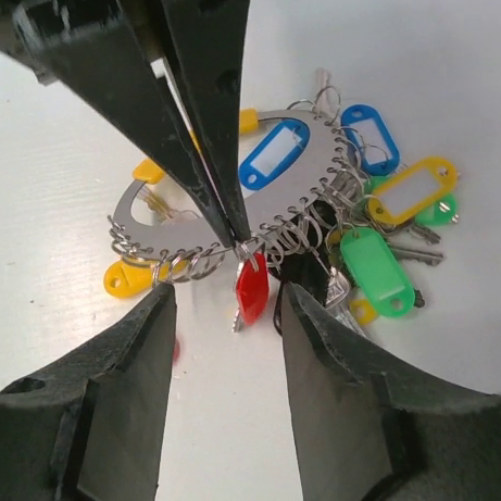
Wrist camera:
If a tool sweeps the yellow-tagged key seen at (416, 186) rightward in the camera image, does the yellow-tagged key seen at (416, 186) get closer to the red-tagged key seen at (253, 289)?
No
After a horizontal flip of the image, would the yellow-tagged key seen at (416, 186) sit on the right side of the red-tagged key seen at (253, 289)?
No
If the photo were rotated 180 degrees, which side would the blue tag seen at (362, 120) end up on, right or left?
Left
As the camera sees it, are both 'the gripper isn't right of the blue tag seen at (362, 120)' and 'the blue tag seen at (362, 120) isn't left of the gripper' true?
Yes
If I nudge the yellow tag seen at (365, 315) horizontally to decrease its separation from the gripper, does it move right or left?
Left
